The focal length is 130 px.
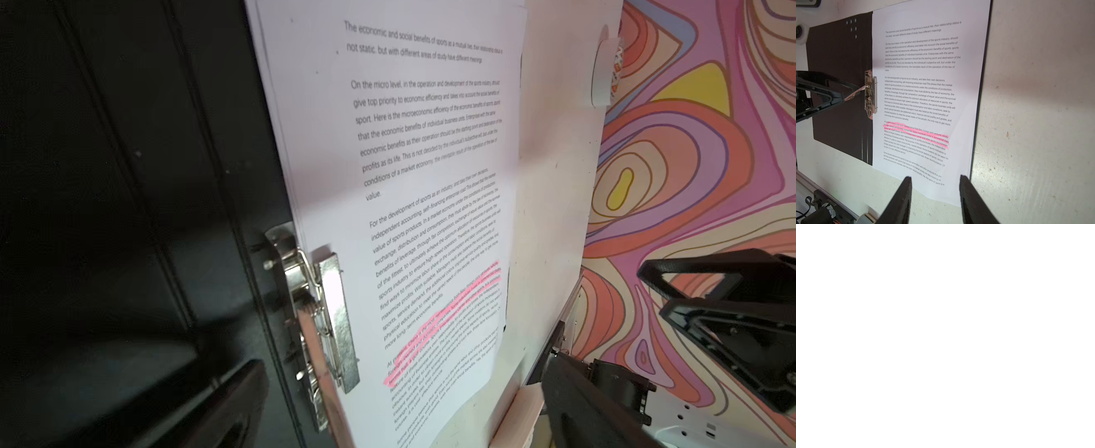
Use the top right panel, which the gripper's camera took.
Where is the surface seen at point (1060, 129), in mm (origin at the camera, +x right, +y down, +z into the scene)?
(135, 19, 162)

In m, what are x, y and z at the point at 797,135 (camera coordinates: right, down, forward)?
(-0.548, 0.082, 0.414)

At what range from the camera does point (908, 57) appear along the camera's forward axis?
22.0 centimetres

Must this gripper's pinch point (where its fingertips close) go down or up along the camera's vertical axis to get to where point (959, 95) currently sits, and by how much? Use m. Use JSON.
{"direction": "up", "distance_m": 0.074}

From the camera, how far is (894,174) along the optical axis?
10.26 inches

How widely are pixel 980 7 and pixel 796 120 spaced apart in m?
0.284

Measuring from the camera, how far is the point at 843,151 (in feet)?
1.044

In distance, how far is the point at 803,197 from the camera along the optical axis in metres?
0.445

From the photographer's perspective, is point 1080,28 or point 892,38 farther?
point 892,38

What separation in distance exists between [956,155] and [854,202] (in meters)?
0.344

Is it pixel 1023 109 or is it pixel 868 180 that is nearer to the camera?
pixel 1023 109

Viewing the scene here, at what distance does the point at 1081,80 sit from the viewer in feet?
0.496

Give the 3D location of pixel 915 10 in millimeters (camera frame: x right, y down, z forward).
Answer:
(-51, -160, 206)

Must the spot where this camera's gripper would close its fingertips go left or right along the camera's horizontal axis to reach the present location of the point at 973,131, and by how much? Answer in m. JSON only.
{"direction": "right", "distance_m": 0.051}

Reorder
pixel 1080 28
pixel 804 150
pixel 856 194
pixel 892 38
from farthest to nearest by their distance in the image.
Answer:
pixel 804 150, pixel 856 194, pixel 892 38, pixel 1080 28

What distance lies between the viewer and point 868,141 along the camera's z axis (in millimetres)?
280

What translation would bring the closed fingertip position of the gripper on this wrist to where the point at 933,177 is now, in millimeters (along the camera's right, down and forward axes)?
(-14, 61, 134)

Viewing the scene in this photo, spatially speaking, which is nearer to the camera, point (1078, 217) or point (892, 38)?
point (1078, 217)

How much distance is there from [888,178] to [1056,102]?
32.1 cm

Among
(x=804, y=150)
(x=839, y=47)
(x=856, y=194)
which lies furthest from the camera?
(x=804, y=150)

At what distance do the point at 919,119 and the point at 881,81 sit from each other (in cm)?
11.1

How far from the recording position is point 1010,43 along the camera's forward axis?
168mm

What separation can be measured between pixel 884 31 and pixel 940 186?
0.292m

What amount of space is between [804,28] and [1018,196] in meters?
0.402

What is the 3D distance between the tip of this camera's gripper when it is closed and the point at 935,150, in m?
0.127

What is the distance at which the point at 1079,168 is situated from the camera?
160mm

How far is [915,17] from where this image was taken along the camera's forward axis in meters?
0.207
